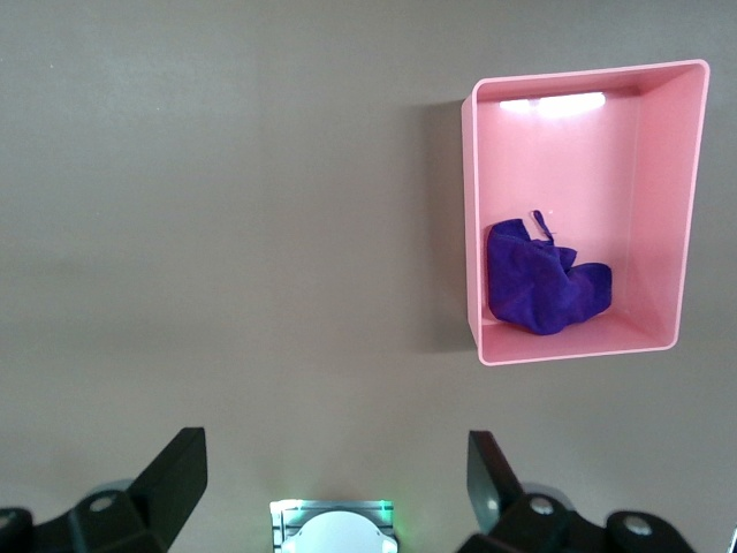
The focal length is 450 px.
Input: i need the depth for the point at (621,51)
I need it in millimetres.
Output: approx. 529 millimeters
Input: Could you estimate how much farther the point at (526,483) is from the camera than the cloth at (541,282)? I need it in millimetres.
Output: approx. 146 millimeters
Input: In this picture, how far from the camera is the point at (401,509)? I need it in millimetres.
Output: approx. 715 millimeters
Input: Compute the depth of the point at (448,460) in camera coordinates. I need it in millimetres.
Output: approx. 688 millimeters
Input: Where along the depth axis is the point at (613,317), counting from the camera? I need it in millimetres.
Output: approx. 609 millimeters
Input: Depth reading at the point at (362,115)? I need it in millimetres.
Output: approx. 545 millimeters
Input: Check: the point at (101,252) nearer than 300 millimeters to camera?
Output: no
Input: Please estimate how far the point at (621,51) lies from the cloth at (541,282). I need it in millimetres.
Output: approx. 292 millimeters
